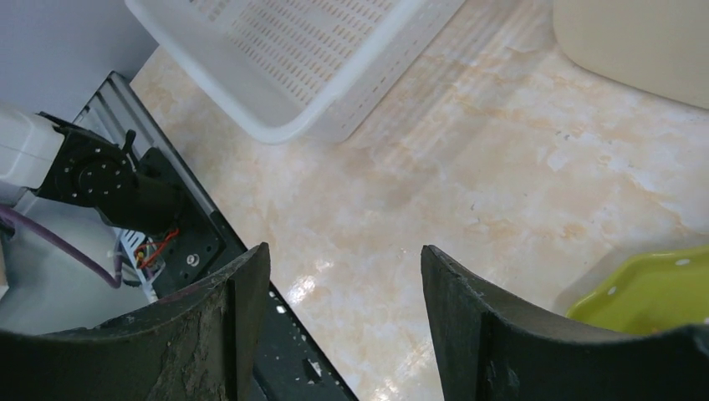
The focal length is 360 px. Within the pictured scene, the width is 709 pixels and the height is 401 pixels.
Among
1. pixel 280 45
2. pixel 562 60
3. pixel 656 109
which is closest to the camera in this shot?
pixel 656 109

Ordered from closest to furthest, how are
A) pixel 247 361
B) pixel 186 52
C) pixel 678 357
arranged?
pixel 678 357
pixel 247 361
pixel 186 52

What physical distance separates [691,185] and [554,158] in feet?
0.27

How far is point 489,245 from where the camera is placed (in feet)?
0.92

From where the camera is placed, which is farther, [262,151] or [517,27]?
[262,151]

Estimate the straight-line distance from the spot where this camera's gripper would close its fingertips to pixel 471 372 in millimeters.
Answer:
72

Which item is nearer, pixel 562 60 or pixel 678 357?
pixel 678 357

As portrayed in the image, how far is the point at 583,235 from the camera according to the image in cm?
25.6

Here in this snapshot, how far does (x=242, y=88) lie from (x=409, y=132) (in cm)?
16.6

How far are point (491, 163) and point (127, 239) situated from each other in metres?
0.44

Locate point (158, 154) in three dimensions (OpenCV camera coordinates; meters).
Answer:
(-0.253, -0.062, 0.463)

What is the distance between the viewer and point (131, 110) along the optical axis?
52.8 cm

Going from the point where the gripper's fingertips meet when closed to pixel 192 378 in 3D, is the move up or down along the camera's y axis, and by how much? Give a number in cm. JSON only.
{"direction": "down", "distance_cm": 1.7}

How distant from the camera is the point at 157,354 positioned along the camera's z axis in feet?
0.21

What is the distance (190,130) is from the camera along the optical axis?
46.3cm

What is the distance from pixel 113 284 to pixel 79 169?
0.15 meters

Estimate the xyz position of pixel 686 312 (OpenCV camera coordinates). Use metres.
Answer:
(0.200, 0.066, 0.215)

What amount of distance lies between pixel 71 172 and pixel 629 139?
44.7 centimetres

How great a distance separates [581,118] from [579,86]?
0.03m

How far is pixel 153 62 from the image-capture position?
539mm

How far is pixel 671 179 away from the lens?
24.2 centimetres

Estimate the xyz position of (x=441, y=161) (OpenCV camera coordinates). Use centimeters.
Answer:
(7.5, -3.6, 31.3)

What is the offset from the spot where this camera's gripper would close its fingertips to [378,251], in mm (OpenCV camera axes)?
(25, 22, 167)

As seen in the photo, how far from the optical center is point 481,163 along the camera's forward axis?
0.30m

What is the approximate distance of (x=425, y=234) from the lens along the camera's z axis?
0.30 m

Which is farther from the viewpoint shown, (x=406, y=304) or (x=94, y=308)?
(x=94, y=308)

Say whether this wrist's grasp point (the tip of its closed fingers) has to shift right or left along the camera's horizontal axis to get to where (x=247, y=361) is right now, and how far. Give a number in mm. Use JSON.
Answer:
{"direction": "left", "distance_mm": 31}
